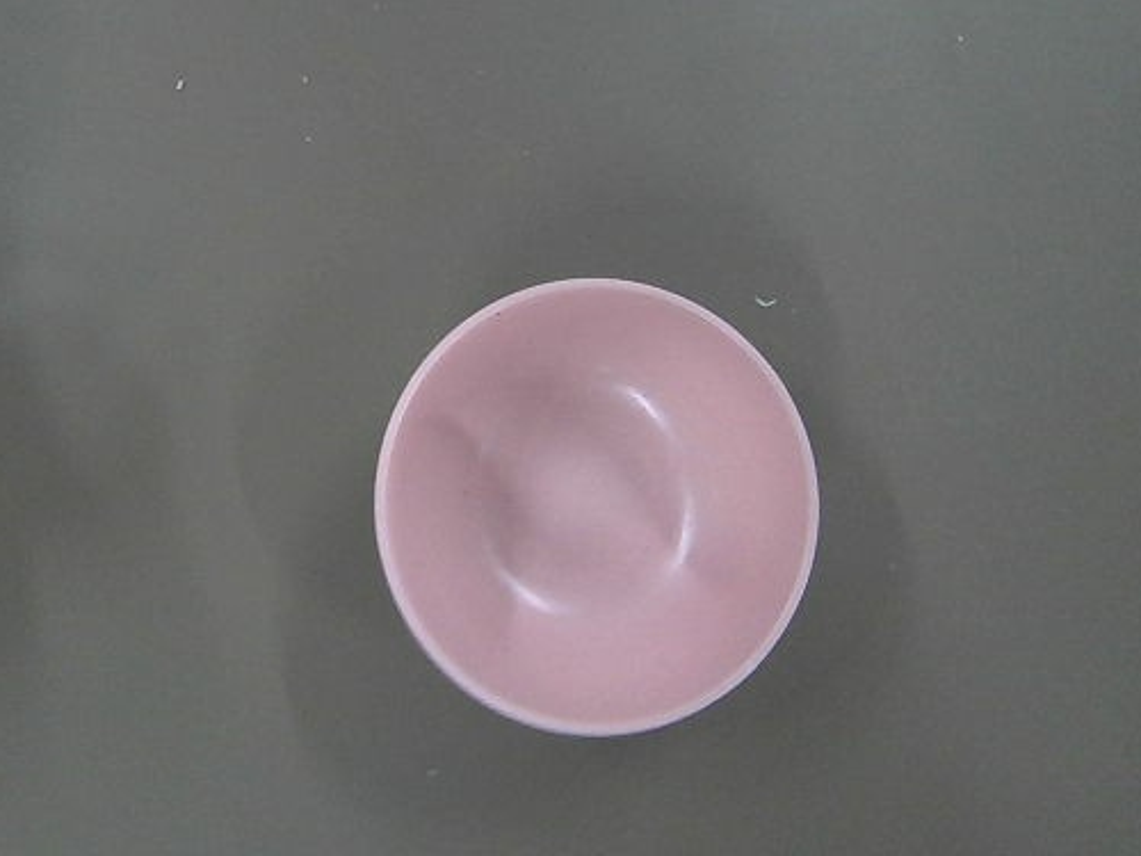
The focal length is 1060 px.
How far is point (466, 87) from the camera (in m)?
0.364
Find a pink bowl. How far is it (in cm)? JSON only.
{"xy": [596, 485], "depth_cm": 34.4}
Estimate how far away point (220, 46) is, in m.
0.364
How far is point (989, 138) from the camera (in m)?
0.367
